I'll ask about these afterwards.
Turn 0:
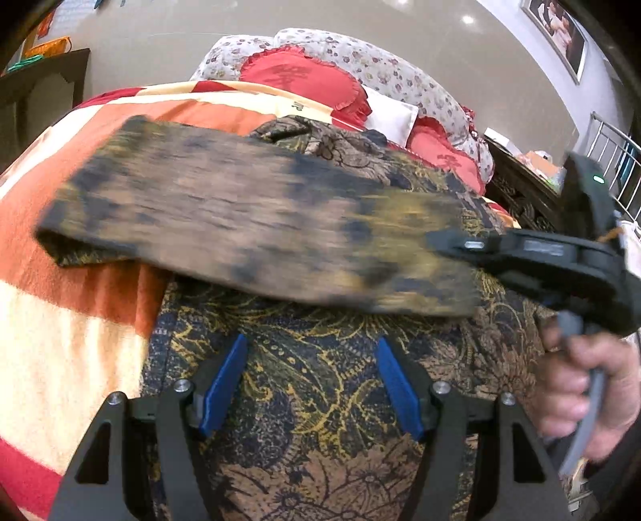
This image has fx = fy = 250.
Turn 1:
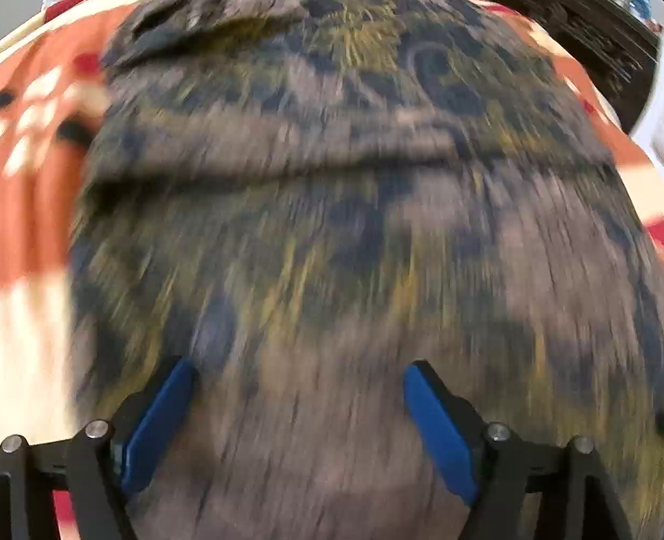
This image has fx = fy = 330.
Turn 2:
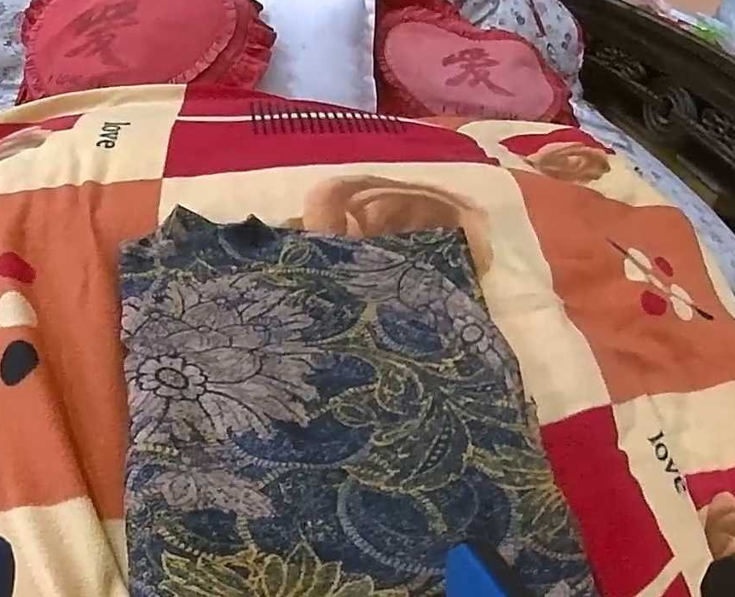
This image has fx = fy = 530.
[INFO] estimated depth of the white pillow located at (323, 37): 81.3 centimeters
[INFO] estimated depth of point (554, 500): 24.5 centimeters
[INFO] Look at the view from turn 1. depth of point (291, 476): 9.2 centimeters
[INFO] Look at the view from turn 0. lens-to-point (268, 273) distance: 11.6 centimeters
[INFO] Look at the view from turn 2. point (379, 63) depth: 91.3 centimeters
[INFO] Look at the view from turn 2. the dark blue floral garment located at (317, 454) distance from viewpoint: 24.7 centimeters
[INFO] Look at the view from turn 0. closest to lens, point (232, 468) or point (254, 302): point (232, 468)
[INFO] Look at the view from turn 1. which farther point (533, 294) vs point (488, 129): point (488, 129)
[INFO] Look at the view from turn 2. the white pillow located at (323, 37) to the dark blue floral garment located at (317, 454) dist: 77.0 centimeters
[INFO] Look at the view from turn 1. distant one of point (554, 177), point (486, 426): point (554, 177)
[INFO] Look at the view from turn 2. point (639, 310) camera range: 43.7 centimeters
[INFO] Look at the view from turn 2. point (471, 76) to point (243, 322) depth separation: 59.5 centimeters
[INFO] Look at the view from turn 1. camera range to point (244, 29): 17.4 centimeters
